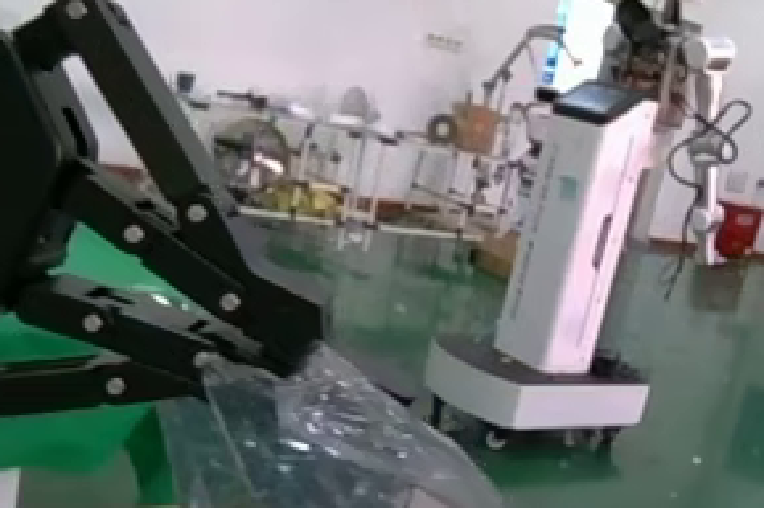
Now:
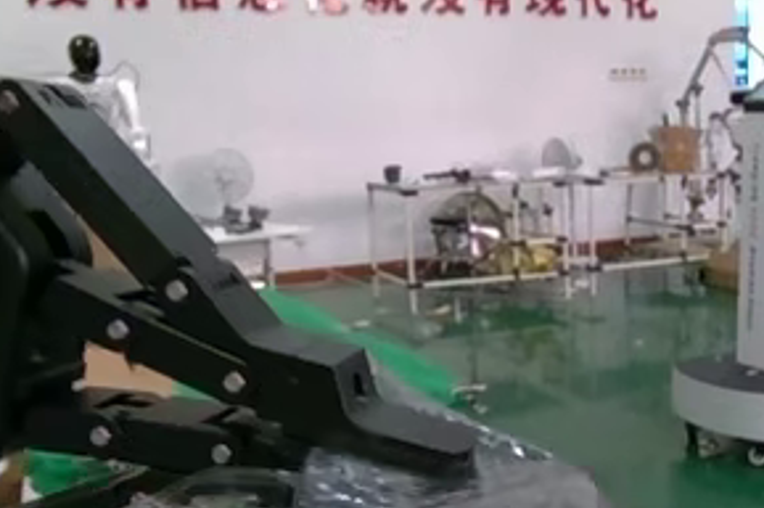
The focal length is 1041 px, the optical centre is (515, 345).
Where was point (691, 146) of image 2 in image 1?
[488, 129]
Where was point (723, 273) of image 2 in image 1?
[493, 259]
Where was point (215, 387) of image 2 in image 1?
[210, 302]
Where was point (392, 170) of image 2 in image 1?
[185, 78]
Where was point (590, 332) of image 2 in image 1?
[353, 287]
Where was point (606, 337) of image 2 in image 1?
[368, 295]
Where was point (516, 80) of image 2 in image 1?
[332, 19]
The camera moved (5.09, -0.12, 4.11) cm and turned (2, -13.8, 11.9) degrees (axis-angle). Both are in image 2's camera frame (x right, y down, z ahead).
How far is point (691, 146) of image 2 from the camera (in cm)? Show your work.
Same point in image 1: (488, 129)
Lens distortion: small
Without the rotation = (488, 129) rotated by (-2, 13.8, -11.9) degrees = (698, 147)
Parallax in x = 698 - 691 = 7 px, too small to triangulate
Depth by eye: about 632.7 cm
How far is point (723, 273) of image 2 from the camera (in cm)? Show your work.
Same point in image 1: (493, 259)
Lens distortion: small
Without the rotation = (493, 259) rotated by (-2, 13.8, -11.9) degrees = (731, 274)
Parallax in x = 731 - 723 = 8 px, too small to triangulate
Depth by eye: about 614.7 cm
